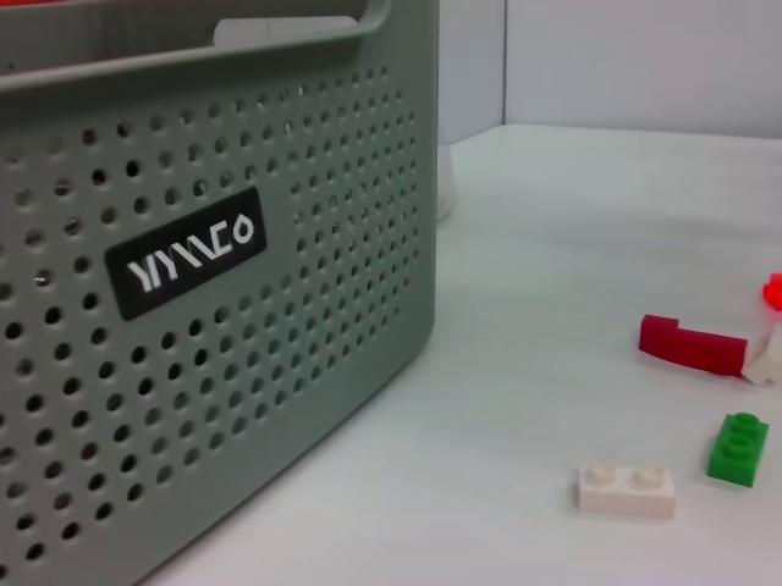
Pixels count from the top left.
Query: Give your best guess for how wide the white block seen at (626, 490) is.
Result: About 1.8 centimeters.
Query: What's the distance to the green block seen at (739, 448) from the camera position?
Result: About 27.2 centimeters.
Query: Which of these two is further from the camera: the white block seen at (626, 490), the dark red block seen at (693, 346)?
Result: The dark red block.
